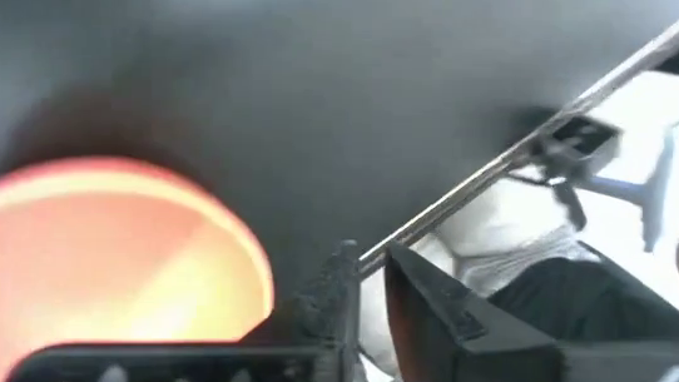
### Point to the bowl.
[94, 258]

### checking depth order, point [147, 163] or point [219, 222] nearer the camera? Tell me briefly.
Looks like point [219, 222].

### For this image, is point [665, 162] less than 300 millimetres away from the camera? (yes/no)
No.

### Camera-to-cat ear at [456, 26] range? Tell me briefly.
I don't see a cat ear.

